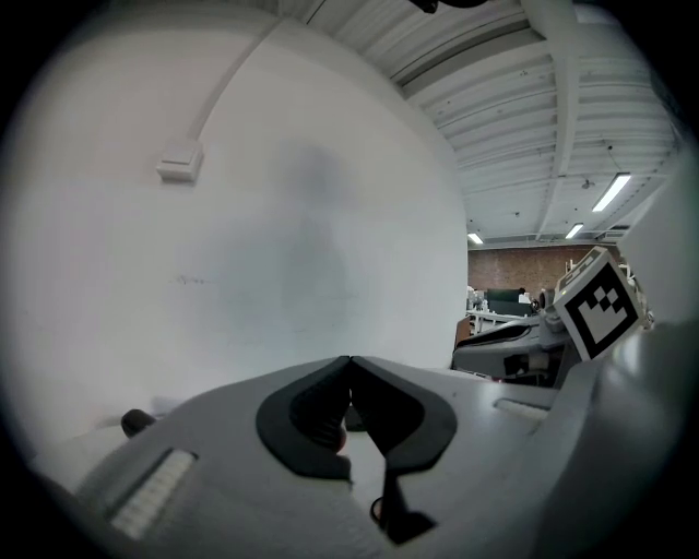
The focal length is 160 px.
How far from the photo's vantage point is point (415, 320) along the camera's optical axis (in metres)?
0.787

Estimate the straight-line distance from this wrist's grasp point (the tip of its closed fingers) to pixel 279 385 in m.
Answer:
0.059

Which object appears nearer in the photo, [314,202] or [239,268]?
[239,268]

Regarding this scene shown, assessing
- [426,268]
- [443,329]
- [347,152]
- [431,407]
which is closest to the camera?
[431,407]

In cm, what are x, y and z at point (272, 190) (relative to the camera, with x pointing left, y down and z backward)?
(19.9, -22.9, -37.5)

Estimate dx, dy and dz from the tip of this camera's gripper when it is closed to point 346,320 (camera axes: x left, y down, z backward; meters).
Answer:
(0.016, 0.083, -0.416)

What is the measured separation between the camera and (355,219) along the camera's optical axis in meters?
0.542

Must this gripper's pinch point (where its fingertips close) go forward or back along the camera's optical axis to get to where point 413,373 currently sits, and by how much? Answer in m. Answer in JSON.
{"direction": "back", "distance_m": 0.031}

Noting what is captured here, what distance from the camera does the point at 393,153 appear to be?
2.245 feet

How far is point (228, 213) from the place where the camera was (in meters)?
0.316

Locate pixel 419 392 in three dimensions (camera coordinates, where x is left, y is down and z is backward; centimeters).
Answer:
(-3.2, 5.1, -6.2)

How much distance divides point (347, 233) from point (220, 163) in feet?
1.340

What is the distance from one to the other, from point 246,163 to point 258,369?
52.7cm

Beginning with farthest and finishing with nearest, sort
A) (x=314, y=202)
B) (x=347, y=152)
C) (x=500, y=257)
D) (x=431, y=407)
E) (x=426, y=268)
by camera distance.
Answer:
(x=500, y=257) → (x=426, y=268) → (x=347, y=152) → (x=314, y=202) → (x=431, y=407)

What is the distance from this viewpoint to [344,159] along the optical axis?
508 mm

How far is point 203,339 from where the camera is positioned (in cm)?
28.6

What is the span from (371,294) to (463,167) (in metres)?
2.450

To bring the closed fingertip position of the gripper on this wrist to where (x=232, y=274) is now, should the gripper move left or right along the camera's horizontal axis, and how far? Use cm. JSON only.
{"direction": "left", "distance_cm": 27.4}

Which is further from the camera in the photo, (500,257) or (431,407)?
(500,257)

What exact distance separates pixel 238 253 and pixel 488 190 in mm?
3433

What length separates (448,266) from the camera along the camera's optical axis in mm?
1061

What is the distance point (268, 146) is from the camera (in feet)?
1.159

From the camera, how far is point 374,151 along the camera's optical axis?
599mm

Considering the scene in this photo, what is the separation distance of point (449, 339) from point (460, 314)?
29.4 centimetres

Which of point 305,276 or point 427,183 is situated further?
point 427,183

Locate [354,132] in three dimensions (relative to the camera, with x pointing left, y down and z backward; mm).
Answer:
(-21, -588, -534)

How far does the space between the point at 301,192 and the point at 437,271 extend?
0.871 meters
